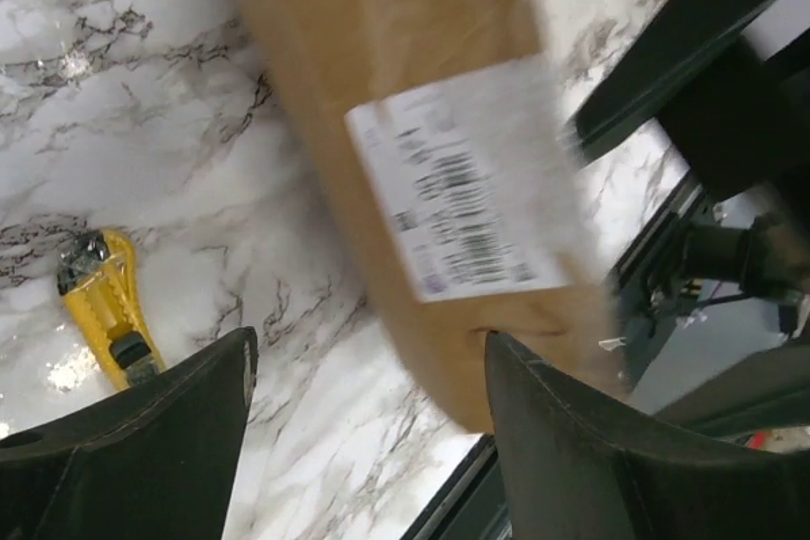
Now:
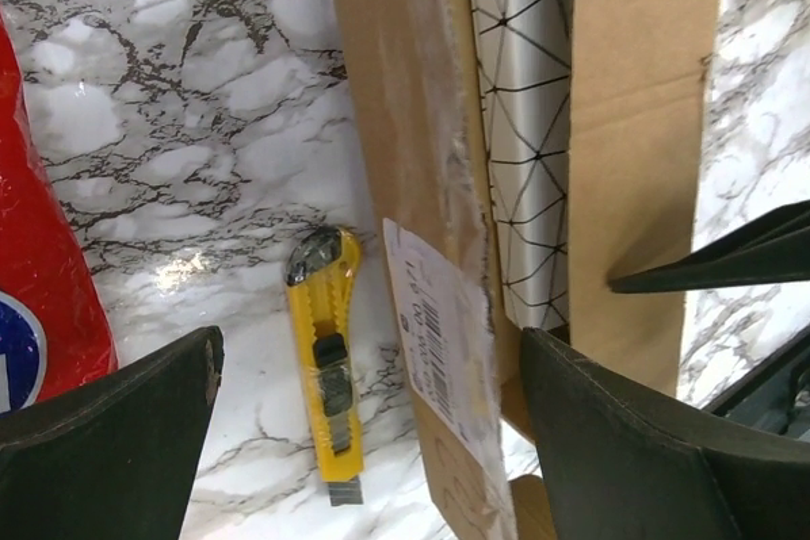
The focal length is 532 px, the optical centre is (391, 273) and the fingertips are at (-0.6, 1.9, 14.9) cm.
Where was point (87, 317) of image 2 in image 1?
out of view
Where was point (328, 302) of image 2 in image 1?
[112, 303]
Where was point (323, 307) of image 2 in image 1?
[108, 309]
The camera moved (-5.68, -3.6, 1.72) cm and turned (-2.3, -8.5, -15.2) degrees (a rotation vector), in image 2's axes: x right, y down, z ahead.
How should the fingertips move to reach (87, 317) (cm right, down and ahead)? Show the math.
Same point in image 1: out of view, so can't triangulate
Estimated depth ≈ 16.7 cm
Right of the camera = (x - centre x) · depth / focal length = (87 - 391) · 16.7 / 532 = -9.5 cm
Down from the camera = (y - centre y) · depth / focal length = (317 - 273) · 16.7 / 532 = 1.4 cm
From the fingertips = (right, down, depth) - fingertips = (-9.5, 1.4, 16.7) - (-0.6, 1.9, 14.9) = (-8.9, -0.5, 1.8) cm
Would closing now pinch that exact spot? no
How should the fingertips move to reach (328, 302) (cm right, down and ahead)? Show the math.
Same point in image 1: (112, 303)
Lens distortion: small
Without the rotation = (112, 303) rotated by (2.3, 8.5, 15.2) degrees = (209, 221)
Parallax in x = 209 - 328 = -119 px
Pixels from centre = 209 - 391 = -182 px
Depth = (focal length · move right - pixels from centre · move ahead) / parallax = (532 · (-5.68) - (-182) · 1.72) / (-119) = (-3021.76 - (-313.04)) / (-119) = -2708.72 / (-119) = 22.8 cm
Right of the camera = (x - centre x) · depth / focal length = (328 - 391) · 22.8 / 532 = -2.7 cm
Down from the camera = (y - centre y) · depth / focal length = (302 - 273) · 22.8 / 532 = 1.2 cm
From the fingertips = (right, down, depth) - fingertips = (-2.7, 1.2, 22.8) - (-0.6, 1.9, 14.9) = (-2.1, -0.7, 7.9) cm
Would closing now pinch that exact spot? no
